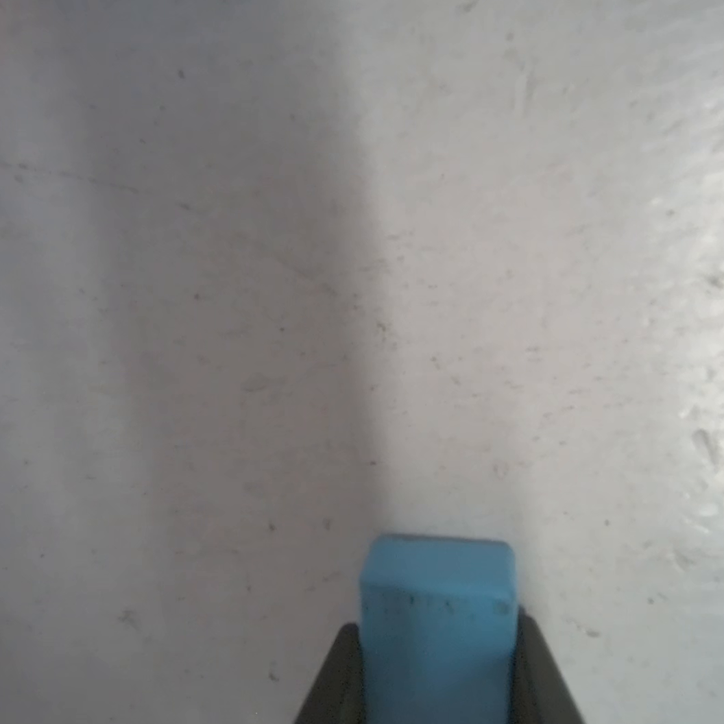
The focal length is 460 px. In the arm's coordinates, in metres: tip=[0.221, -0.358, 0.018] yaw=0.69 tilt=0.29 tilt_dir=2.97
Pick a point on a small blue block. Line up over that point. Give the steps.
Small blue block: at (439, 576)
Where the gripper would land: (408, 630)
Offset right in the image ≈ 0.007 m
Offset up in the image ≈ 0.021 m
Image right, in the arm's axes = (cos(yaw), sin(yaw)) = (cos(0.69), sin(0.69)) = (0.771, 0.637)
Image up, in the arm's axes = (-sin(yaw), cos(yaw)) = (-0.637, 0.771)
Move = offset right × image right + offset up × image up = 0.007 × (0.771, 0.637) + 0.021 × (-0.637, 0.771) = (-0.008, 0.021) m
New position = tip + move = (0.221, -0.358) + (-0.008, 0.021) = (0.213, -0.337) m
Length of the move = √((-0.008)² + 0.021²) = 0.022 m
Lined up before moving (within 0.02 m)? 0.022 ≥ 0.02, so no
